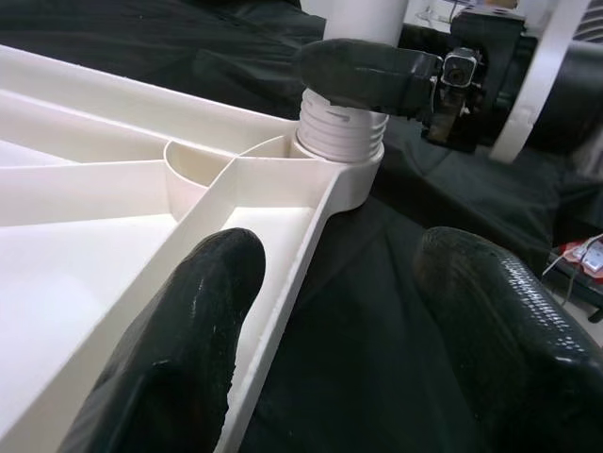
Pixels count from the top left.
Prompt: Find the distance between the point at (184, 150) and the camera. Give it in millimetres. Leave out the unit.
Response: 218

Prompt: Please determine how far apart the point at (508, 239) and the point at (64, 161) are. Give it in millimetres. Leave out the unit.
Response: 298

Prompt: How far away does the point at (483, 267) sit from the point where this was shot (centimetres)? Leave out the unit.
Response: 7.3

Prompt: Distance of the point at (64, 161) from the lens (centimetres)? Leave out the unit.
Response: 23.3

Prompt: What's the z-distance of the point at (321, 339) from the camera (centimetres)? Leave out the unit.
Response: 18.1

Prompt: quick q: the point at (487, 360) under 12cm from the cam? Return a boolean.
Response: true

